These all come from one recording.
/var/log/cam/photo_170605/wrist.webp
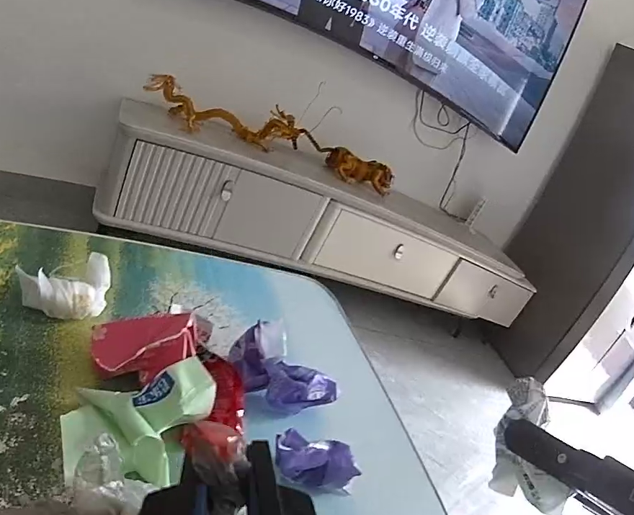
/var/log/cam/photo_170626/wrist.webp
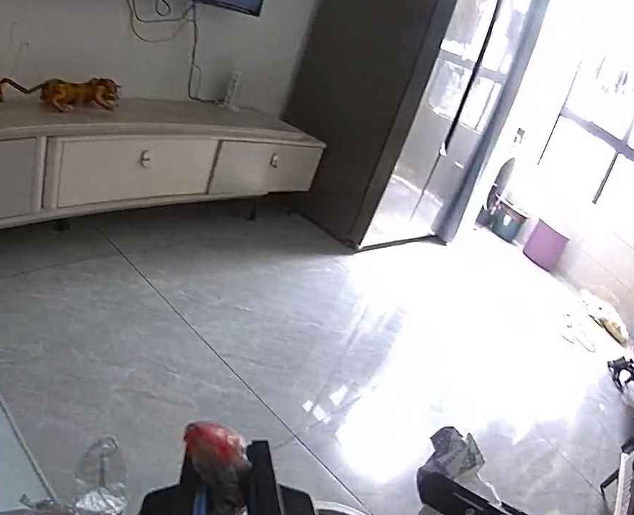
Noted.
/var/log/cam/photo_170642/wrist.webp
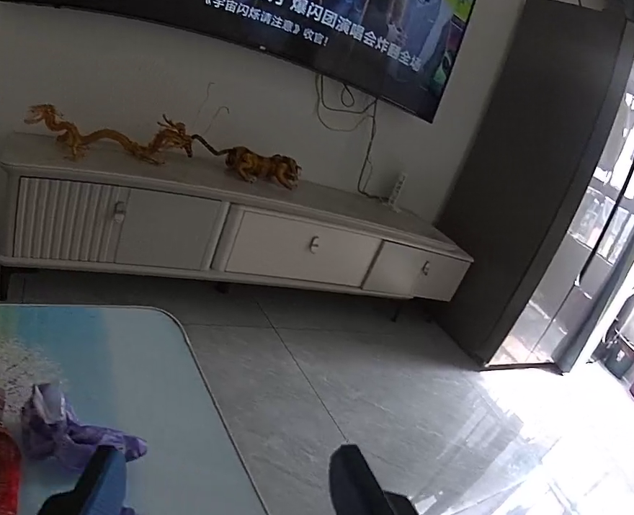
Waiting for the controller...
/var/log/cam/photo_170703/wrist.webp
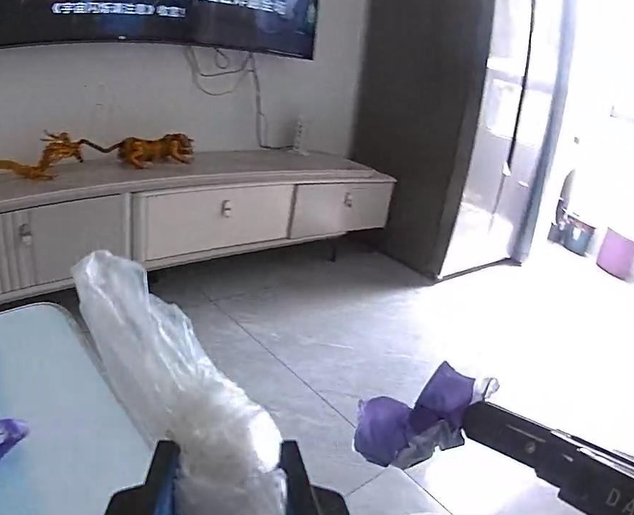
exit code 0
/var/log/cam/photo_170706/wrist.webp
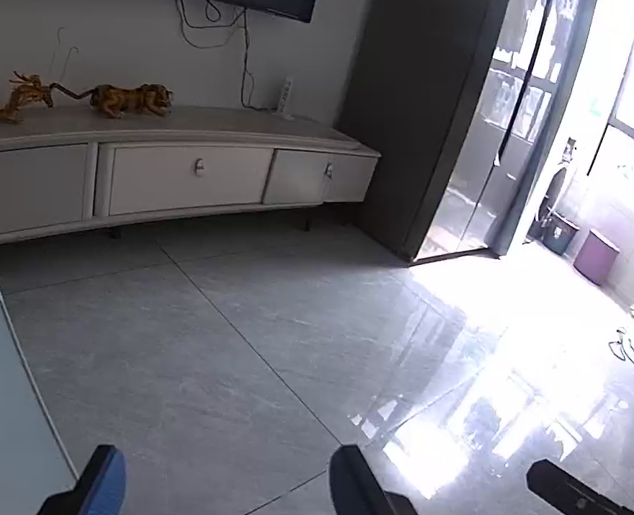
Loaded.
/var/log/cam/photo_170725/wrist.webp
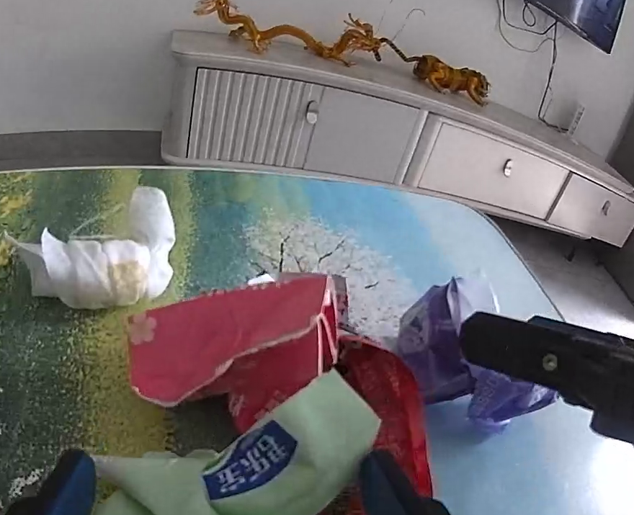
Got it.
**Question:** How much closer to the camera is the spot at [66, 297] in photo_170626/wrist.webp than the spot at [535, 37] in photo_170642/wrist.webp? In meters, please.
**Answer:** 0.71 m

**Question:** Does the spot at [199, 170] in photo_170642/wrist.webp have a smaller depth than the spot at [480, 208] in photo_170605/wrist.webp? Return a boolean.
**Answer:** True

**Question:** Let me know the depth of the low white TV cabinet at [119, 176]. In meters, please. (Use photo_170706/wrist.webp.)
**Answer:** 1.13 m

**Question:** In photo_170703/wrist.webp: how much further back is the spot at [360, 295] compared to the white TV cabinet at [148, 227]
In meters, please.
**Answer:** 0.42 m

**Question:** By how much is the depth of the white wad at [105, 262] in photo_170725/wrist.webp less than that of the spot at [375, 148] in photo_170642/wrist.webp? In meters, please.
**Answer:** 1.58 m

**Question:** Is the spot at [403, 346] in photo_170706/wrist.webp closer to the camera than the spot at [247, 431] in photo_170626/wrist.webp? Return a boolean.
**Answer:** False

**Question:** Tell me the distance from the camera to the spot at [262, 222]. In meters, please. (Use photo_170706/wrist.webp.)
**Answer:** 1.79 m

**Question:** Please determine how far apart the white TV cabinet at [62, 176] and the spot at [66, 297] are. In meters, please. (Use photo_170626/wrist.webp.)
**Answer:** 0.35 m

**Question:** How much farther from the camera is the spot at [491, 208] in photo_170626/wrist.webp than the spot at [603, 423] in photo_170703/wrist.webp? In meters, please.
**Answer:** 2.29 m

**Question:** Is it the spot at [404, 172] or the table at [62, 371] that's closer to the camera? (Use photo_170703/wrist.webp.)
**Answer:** The table at [62, 371]

